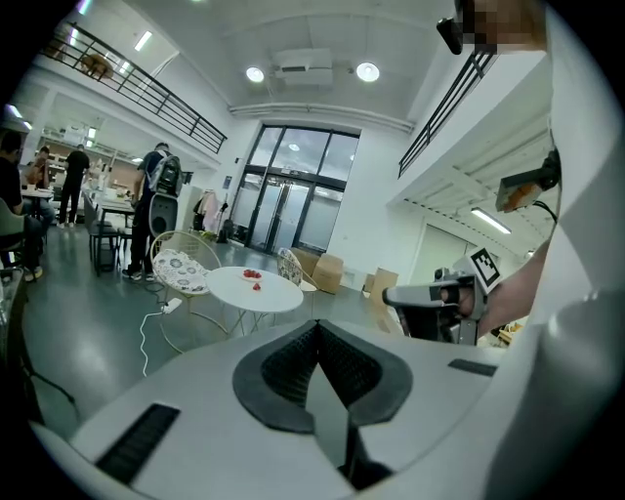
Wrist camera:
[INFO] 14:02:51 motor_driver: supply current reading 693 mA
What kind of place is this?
It is a large, high-ceilinged indoor workspace with a grey floor and an upper level behind railings.
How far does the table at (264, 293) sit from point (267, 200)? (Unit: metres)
about 4.39 metres
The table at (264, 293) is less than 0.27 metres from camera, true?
no
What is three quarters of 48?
It is 36.
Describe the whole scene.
A wide fisheye view shows a gripper with dark jaws in the foreground and a bright, open room beyond it. A round white table with small red items on it stands in the middle, with chairs beside it and cardboard boxes behind. Several people are standing or sitting at the left, and tall dark-framed glass doors are at the back.
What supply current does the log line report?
The log line reports a supply current of 693 mA.
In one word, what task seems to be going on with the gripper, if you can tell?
Unclear
